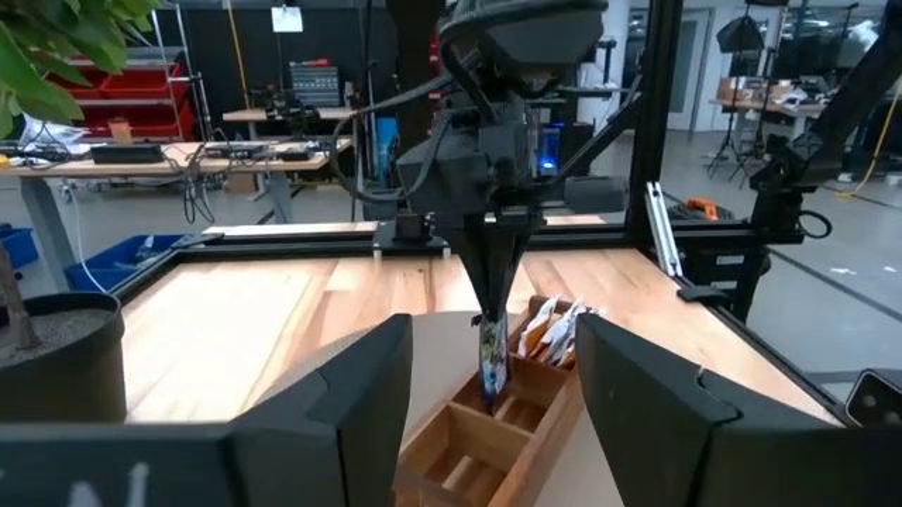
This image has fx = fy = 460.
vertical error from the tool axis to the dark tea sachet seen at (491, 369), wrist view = 5.2 in down
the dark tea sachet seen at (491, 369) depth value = 12.9 in
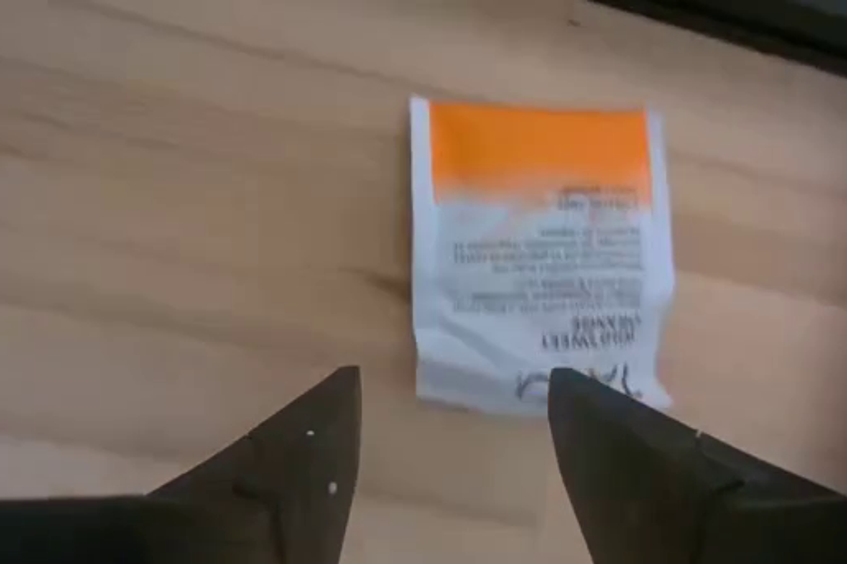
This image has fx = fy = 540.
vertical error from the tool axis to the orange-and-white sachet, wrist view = 0.8 in up
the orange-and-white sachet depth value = 5.3 in
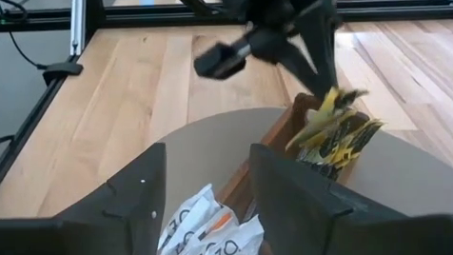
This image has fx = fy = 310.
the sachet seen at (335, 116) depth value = 9.7 in
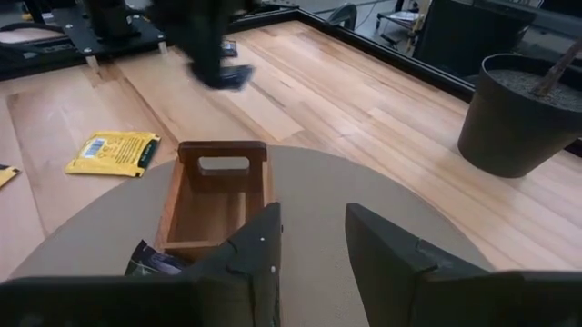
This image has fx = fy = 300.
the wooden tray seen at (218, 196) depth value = 10.4 in
